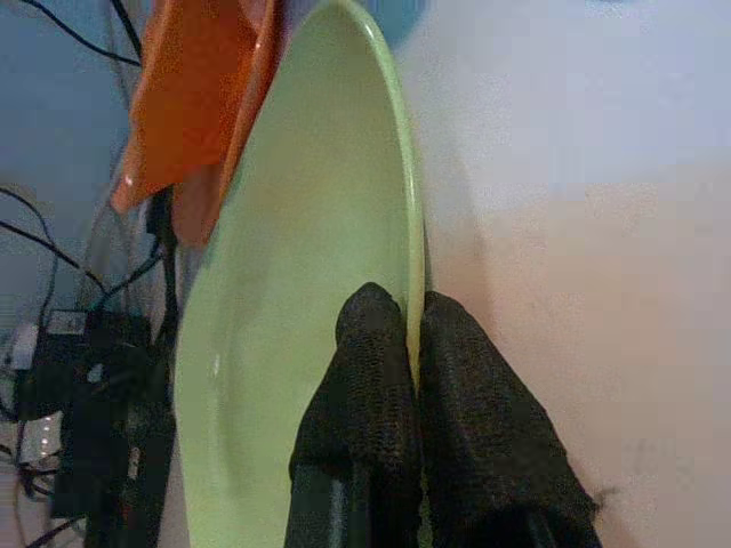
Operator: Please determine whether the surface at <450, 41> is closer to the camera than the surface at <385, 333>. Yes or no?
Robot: no
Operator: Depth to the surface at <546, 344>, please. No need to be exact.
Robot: about 83 mm
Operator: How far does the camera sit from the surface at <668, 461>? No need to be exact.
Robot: about 67 mm
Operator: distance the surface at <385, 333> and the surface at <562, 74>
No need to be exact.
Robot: about 63 mm
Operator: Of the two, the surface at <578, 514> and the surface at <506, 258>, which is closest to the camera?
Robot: the surface at <578, 514>
